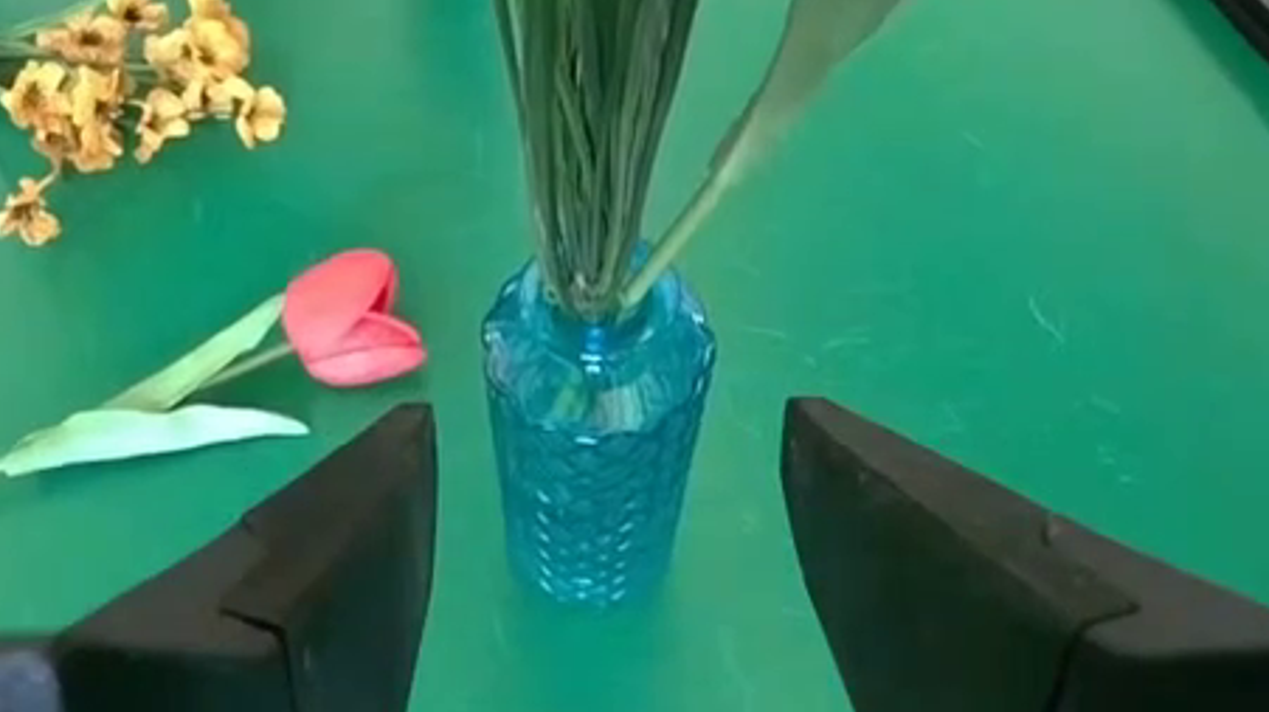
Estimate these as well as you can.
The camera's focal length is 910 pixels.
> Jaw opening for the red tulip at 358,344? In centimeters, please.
roughly 3.8 centimeters
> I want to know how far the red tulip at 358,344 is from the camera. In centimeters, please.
Maybe 32.4 centimeters.
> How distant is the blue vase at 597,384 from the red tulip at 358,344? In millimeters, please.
It's about 145 millimeters.
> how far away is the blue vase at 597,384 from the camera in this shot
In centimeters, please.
Maybe 19.7 centimeters.
